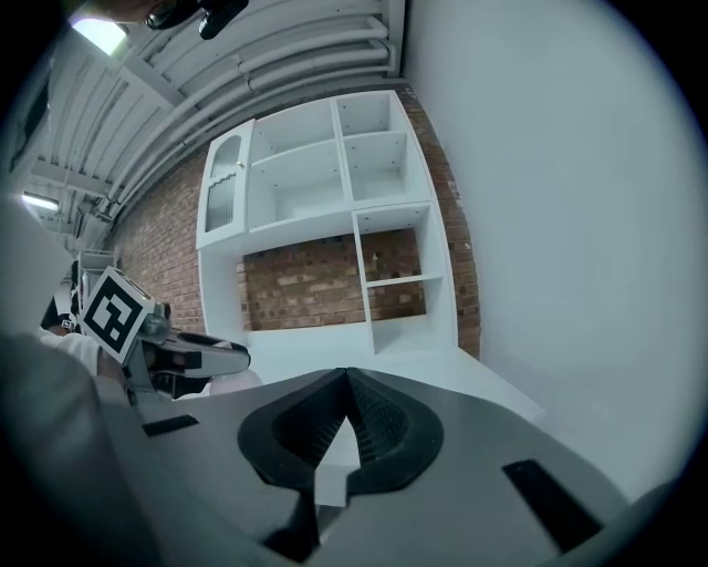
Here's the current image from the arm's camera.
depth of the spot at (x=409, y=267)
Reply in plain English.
By my estimate, the spot at (x=409, y=267) is 805 millimeters from the camera.
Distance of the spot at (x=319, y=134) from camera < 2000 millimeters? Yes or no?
Yes
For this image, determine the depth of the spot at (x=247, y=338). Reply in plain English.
The z-distance from the camera to the spot at (x=247, y=338) is 815 millimeters.
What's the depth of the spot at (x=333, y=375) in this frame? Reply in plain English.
The depth of the spot at (x=333, y=375) is 94 millimeters.
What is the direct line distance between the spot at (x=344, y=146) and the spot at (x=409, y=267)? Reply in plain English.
A string stretched from the spot at (x=344, y=146) to the spot at (x=409, y=267) would measure 608 millimeters.
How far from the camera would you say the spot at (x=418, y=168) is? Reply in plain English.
The depth of the spot at (x=418, y=168) is 534 millimeters.
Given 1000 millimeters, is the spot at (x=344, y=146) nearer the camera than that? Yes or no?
Yes
